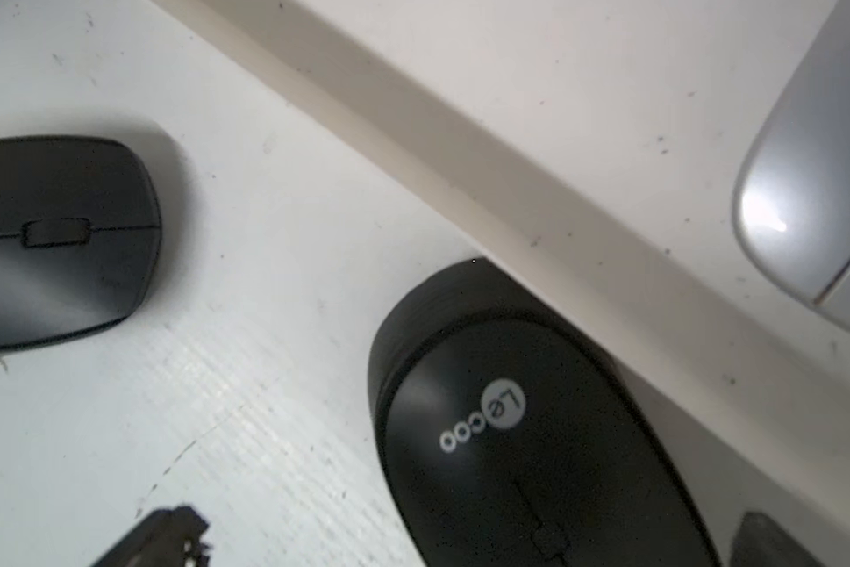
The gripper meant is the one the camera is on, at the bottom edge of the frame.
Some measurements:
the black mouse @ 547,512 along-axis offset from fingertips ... 0.02 m
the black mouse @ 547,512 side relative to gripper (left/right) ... right
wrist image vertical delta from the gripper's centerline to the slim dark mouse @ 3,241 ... up by 0.01 m
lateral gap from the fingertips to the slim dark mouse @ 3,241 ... left by 0.12 m
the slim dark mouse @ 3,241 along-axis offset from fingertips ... 0.07 m
